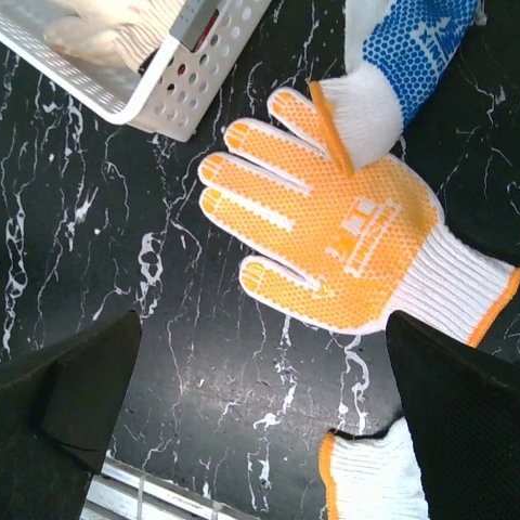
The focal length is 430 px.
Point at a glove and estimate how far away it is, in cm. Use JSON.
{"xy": [360, 248], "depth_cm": 27.4}
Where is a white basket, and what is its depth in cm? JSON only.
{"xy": [167, 102], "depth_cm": 28.2}
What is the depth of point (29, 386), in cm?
8.3
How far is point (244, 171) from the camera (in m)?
0.32
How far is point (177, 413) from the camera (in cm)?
34.8
